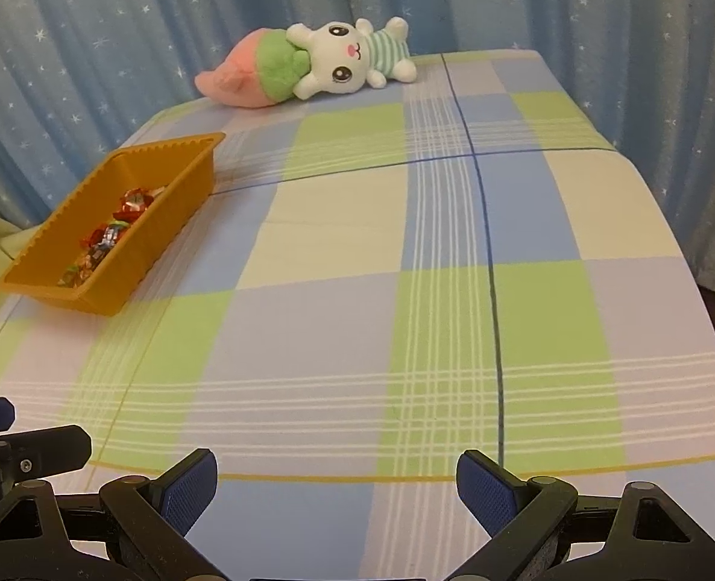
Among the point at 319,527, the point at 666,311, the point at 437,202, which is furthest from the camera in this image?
the point at 437,202

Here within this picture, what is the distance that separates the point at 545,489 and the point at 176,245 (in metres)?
0.464

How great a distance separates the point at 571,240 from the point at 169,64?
2.991 feet

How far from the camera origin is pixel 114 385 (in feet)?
1.129

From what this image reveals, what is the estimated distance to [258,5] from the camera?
32.25 inches

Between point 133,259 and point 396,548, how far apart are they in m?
0.363

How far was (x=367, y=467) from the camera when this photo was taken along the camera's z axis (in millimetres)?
251

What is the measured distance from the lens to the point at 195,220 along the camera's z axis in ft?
1.642

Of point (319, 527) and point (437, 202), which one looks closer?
point (319, 527)

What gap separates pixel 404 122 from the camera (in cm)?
55.3

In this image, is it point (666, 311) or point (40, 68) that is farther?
point (40, 68)

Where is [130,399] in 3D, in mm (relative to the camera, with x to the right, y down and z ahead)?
(-186, 86, 329)

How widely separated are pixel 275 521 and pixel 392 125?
477 mm

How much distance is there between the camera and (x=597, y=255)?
32.9cm

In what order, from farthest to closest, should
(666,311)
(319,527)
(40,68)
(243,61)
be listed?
(40,68) > (243,61) > (666,311) > (319,527)

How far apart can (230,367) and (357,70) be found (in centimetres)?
50.6

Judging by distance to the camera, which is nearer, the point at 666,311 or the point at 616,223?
the point at 666,311

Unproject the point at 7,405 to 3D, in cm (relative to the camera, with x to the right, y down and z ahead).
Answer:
(-18.7, 5.5, 18.2)

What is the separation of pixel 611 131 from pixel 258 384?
0.980m

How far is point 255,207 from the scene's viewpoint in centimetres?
48.4

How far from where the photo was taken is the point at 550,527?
68mm

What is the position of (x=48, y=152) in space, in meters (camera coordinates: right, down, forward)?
(-0.902, -0.444, 1.071)

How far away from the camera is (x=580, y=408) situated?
0.245m
